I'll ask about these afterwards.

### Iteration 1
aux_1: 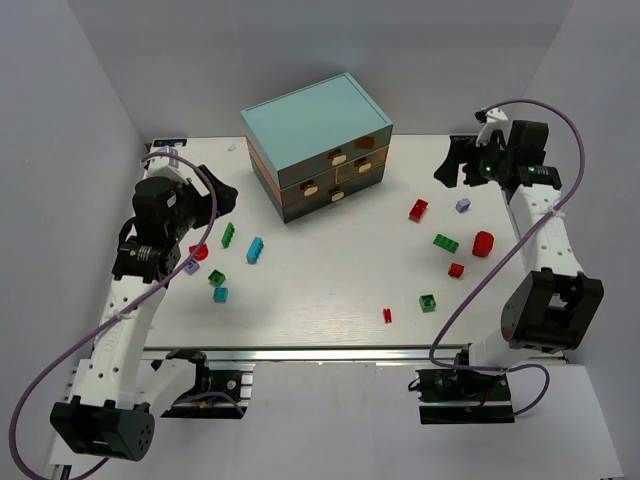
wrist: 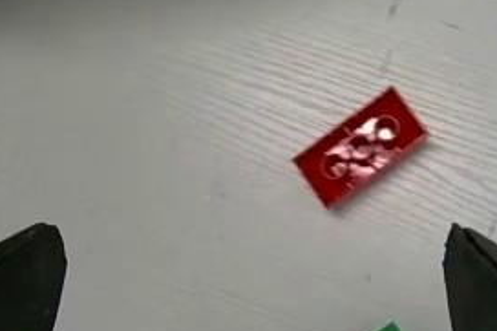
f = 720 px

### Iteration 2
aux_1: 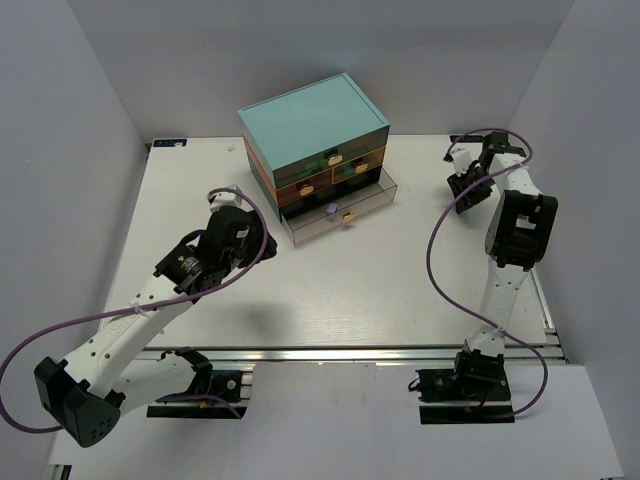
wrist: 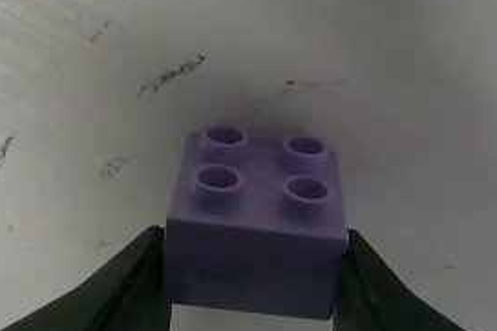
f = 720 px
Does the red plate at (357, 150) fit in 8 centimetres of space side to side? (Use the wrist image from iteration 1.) Yes
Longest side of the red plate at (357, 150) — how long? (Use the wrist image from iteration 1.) 6.2 centimetres
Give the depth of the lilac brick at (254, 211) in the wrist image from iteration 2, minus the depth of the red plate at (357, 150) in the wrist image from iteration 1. -23.7 centimetres
